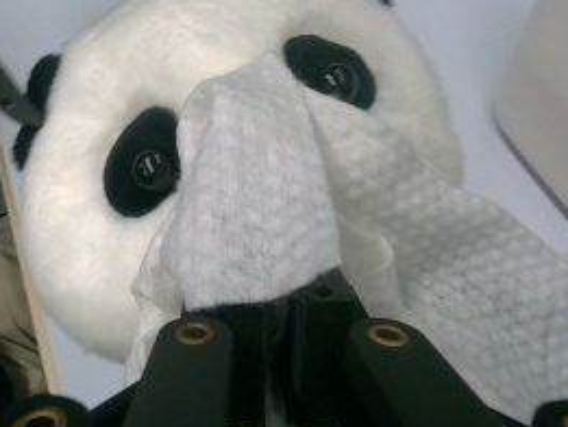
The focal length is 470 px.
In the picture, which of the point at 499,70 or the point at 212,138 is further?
the point at 499,70

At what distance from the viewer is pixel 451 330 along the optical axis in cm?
9.9

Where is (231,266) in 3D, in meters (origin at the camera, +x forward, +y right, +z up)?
(0.082, -0.009, -0.009)

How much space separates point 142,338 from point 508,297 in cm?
7.5

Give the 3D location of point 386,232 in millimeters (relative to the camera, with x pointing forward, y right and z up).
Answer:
(100, 20, -4)

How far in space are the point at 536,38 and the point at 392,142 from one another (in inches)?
7.23

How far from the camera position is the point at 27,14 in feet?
1.250

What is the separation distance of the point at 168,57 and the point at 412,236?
0.262 feet

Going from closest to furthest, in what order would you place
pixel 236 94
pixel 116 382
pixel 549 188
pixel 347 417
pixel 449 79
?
pixel 347 417 < pixel 236 94 < pixel 116 382 < pixel 549 188 < pixel 449 79

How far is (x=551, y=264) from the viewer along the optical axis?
0.103 metres

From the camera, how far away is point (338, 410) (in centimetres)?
7.7

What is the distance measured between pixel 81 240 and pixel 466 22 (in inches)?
12.22

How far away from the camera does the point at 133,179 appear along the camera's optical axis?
12.6 cm

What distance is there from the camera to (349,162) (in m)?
0.096

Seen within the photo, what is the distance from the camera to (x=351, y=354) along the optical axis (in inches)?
2.72

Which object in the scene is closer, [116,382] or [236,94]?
[236,94]

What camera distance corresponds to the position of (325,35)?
0.448ft
